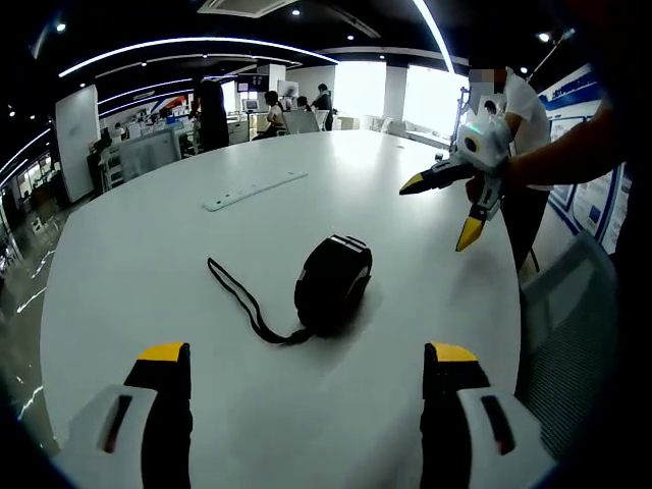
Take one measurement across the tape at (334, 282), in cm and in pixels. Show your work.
Physical span ~ 9.6 cm
Edge pixels: (310, 329), (352, 237)
Apparent span = sqrt((352 - 310)**2 + (329 - 237)**2) = 101 px
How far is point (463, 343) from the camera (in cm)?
18.9
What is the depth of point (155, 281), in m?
0.24
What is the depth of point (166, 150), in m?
1.11
